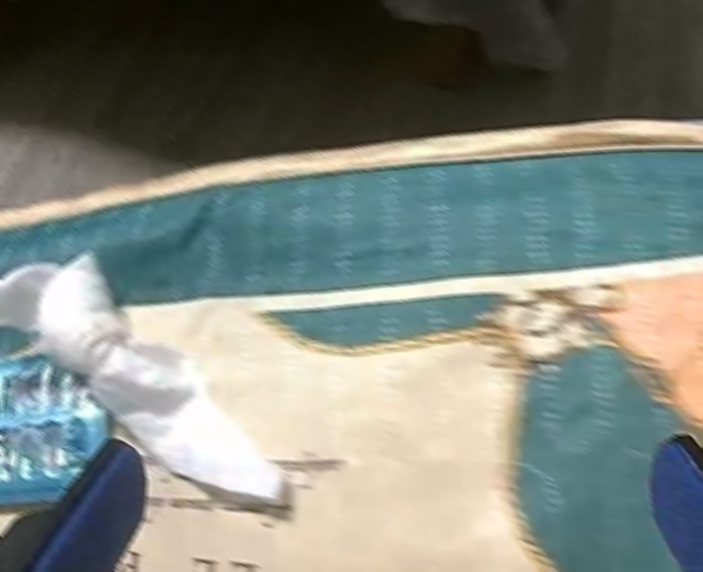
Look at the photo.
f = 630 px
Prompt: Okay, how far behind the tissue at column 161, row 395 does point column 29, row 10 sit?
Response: by 23.7 inches

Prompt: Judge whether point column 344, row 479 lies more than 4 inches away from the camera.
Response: yes

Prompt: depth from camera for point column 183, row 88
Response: 25.9 inches from the camera.

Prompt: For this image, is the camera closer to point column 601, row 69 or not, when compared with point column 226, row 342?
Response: no

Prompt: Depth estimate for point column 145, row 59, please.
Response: That's 27.4 inches.

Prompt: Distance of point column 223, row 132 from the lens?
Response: Roughly 24.1 inches from the viewpoint.

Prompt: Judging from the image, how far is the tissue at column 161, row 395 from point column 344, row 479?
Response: ~3.0 inches

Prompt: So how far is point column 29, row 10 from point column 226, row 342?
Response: Straight line: 34.1 inches.

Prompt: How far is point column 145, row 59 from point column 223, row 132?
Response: About 7.4 inches apart.

